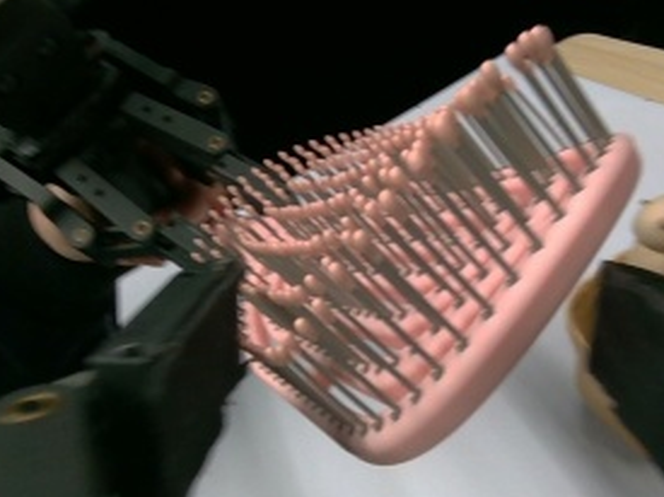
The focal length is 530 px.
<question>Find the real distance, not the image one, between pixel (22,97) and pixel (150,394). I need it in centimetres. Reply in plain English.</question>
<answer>Pixel (150,394) lies at a distance from pixel (22,97) of about 17.7cm.</answer>
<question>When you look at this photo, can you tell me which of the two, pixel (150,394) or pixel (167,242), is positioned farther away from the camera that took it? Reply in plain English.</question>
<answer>In this photo, of pixel (150,394) and pixel (167,242), the more distant one is pixel (167,242).</answer>
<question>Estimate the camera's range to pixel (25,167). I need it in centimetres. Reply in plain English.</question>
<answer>From the lens, pixel (25,167) is about 20.4cm away.</answer>
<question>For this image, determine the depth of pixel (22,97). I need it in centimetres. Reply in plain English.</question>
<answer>Pixel (22,97) appears at a camera distance of 20.0cm.</answer>
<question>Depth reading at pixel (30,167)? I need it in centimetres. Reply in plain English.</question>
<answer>As far as I can tell, pixel (30,167) is 20.3cm from the camera.</answer>
